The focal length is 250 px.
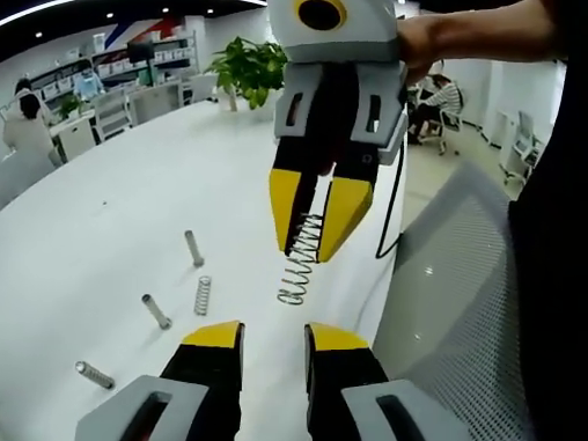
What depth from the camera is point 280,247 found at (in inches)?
5.46

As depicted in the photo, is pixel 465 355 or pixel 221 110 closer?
pixel 465 355

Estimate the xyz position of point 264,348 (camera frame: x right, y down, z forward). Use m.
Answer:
(-0.030, 0.137, 0.234)

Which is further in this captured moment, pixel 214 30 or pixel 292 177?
pixel 214 30

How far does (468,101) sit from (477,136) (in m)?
0.809

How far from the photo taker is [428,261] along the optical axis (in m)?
0.294

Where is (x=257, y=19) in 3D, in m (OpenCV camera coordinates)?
(-0.871, -5.302, 4.792)

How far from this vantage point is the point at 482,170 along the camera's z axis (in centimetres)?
23.5

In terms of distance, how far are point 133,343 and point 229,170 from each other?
16.69 inches

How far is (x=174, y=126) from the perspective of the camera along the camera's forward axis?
894mm

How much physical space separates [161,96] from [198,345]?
338.3 cm

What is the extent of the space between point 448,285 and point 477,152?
422.2 cm

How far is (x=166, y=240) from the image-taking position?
36.0 cm

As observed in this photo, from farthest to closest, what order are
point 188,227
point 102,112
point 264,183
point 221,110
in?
1. point 102,112
2. point 221,110
3. point 264,183
4. point 188,227

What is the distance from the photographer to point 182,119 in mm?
978

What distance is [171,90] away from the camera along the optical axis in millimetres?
2650

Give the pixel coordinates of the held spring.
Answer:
[300, 262]

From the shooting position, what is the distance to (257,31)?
4.972 m
